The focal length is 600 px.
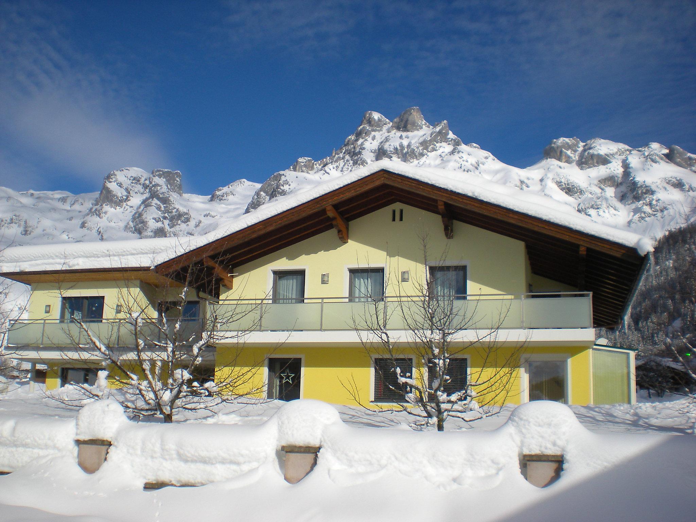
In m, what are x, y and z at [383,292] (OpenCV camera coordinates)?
(0.82, 0.71, 13.71)

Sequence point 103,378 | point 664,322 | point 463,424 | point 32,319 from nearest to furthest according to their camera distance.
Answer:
point 463,424 < point 103,378 < point 32,319 < point 664,322

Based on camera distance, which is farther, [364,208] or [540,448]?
[364,208]

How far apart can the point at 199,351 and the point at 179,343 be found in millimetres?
384

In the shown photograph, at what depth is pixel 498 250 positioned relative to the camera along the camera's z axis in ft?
47.4

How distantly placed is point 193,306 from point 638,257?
1231 cm

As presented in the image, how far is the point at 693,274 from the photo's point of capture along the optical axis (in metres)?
34.8

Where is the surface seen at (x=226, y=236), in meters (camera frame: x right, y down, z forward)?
(-2.94, -0.60, 14.52)

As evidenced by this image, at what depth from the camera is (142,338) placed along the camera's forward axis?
15172mm

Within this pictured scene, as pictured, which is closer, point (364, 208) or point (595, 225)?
point (595, 225)

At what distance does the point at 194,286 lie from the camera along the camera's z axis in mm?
14867

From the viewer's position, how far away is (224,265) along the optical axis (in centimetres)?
1568

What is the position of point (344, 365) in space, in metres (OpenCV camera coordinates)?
(-0.09, 2.52, 14.41)

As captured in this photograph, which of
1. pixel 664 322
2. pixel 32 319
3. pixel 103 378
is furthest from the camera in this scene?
pixel 664 322

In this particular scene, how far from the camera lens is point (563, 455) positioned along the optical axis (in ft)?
17.3

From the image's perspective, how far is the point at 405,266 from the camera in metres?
15.0

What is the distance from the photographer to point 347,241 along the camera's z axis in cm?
1557

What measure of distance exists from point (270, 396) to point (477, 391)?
5079 millimetres

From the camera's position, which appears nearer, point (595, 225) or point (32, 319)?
point (595, 225)

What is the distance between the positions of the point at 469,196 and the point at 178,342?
6898 millimetres

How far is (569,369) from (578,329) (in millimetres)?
1160

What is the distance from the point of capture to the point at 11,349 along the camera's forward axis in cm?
1748

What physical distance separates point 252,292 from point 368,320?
12.1 ft
